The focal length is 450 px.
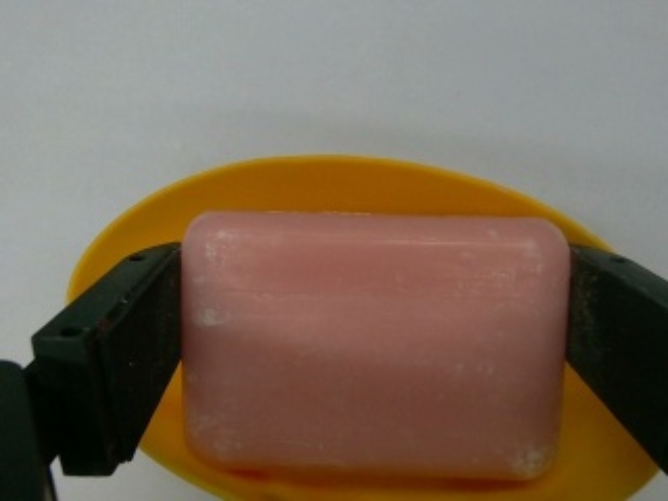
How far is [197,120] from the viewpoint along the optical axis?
184 millimetres

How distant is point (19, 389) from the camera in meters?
0.06

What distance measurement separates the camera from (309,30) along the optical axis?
194 millimetres

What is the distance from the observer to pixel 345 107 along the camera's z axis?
0.18m

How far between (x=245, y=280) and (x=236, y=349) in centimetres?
1.2

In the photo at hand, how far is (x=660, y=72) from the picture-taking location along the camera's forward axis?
0.564ft

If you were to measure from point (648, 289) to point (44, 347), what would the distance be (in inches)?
3.61

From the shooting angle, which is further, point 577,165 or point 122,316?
point 577,165

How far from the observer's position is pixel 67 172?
18.1 cm

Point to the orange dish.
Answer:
(339, 188)

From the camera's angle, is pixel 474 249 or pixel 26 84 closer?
pixel 474 249

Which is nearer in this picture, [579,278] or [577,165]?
[579,278]

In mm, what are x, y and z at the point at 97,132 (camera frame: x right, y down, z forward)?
(-98, -49, 187)

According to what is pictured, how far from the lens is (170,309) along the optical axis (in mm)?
82

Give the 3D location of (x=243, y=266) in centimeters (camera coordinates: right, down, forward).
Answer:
(-1.6, 0.3, 8.1)

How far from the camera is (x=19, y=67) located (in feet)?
0.67

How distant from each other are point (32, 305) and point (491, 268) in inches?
6.35
